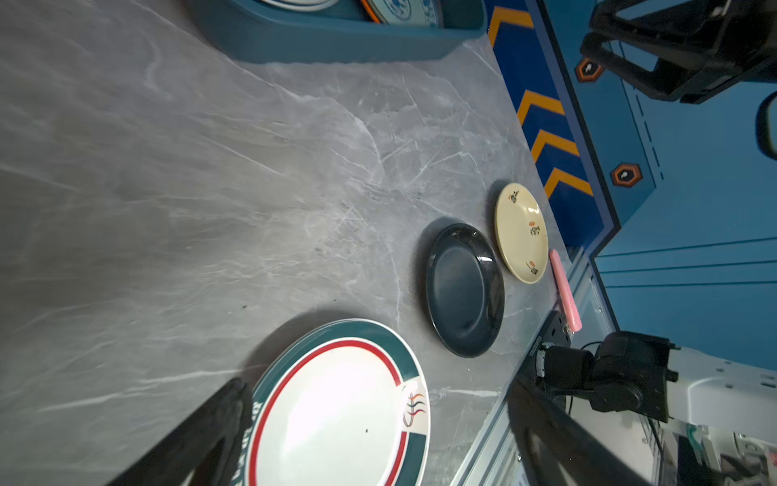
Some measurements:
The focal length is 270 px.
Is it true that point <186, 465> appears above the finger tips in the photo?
No.
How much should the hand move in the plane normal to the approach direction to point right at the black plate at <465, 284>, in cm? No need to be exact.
12 centimeters right, then 12 centimeters down.
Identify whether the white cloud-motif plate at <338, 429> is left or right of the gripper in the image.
Left.
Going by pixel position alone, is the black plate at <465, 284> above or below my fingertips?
Above.
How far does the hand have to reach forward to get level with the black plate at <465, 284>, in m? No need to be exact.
About 0.23 meters.
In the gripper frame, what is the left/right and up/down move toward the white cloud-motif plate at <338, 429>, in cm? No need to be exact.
3 centimeters left, then 16 centimeters down.
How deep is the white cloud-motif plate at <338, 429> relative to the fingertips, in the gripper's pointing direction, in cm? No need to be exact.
About 8 centimeters.
